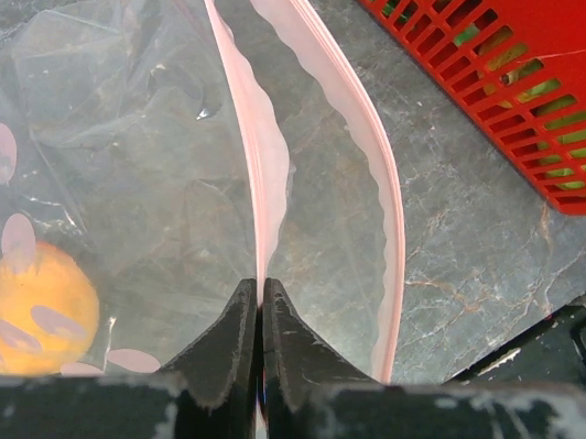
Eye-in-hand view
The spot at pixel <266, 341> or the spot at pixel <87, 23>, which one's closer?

the spot at pixel <266, 341>

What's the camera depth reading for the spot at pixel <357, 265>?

38.9 centimetres

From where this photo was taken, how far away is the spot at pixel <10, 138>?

33.6 centimetres

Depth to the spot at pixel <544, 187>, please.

42.1 centimetres

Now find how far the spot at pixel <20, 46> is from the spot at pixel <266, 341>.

34.9 centimetres

